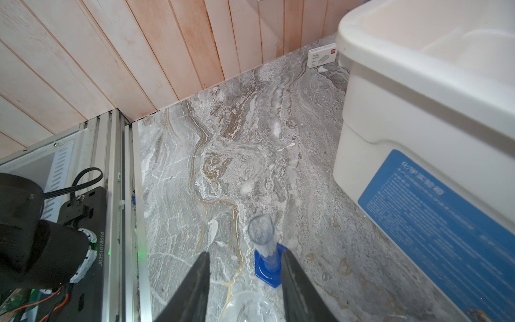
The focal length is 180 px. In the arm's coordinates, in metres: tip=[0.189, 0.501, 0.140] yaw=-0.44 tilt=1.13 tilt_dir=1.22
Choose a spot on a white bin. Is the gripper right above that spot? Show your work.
White bin: pixel (428, 56)
Where the gripper would land: (265, 283)
Error right in the image: about 0.097 m
Error up in the image: about 0.066 m
Image right, in the arm's axes = (cos(yaw), sin(yaw)) = (cos(-0.44), sin(-0.44)) = (0.905, -0.426)
Image up, in the arm's axes = (-sin(yaw), cos(yaw)) = (0.426, 0.905)
Move = error right * image right + error up * image up = 0.097 * (0.905, -0.426) + 0.066 * (0.426, 0.905) = (0.116, 0.018) m
Target = tip + move = (0.189, 0.501) + (0.116, 0.018) = (0.305, 0.519) m
Distance to move = sqrt(0.116^2 + 0.018^2) = 0.117 m
Lined up (within 0.02 m)? 0.117 >= 0.02, so no
